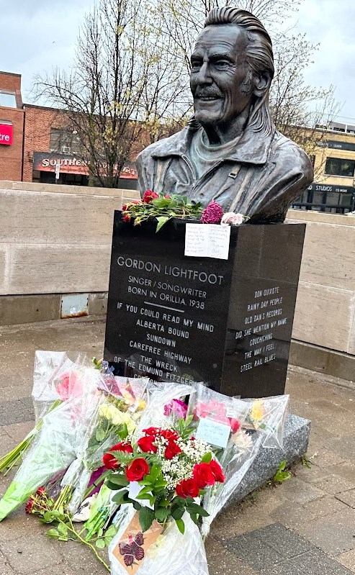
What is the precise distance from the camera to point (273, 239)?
379cm

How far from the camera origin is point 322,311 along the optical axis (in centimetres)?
645

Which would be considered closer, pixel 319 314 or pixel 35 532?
pixel 35 532

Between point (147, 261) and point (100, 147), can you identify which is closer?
point (147, 261)

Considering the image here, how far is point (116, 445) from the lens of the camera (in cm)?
292

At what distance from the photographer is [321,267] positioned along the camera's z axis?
639cm

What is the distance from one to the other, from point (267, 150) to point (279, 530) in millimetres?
2252

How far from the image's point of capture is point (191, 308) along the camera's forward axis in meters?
3.67

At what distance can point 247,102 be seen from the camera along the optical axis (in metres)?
3.92

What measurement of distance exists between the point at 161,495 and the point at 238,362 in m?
1.19

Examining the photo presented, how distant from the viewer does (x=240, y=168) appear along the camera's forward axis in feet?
12.7

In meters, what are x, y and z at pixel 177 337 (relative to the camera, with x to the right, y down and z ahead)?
(0.00, 0.30, 3.75)

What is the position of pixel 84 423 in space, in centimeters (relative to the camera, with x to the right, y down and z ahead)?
(-53, 77, 348)

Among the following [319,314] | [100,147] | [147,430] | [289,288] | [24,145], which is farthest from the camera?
[24,145]

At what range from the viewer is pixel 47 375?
3766mm

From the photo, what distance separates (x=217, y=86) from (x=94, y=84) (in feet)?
46.4

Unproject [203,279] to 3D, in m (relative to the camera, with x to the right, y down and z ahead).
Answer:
(0.15, -0.05, 3.60)

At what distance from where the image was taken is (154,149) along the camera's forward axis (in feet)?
14.2

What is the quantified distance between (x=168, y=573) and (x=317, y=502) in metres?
1.41

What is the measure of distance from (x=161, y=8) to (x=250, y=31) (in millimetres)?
11507

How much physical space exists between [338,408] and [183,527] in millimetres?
3217

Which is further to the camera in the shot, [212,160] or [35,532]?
[212,160]

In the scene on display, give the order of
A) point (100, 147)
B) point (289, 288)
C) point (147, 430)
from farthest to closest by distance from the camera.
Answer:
point (100, 147) → point (289, 288) → point (147, 430)
